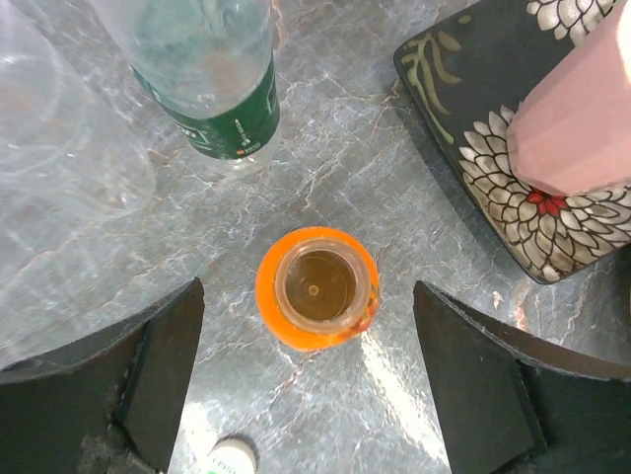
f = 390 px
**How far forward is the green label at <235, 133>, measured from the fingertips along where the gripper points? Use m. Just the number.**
0.08

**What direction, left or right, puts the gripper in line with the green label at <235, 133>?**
left

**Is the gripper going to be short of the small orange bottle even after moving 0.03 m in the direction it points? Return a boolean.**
False

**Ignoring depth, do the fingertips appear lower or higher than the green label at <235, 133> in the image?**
Lower

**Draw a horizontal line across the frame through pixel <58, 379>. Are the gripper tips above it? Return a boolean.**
True

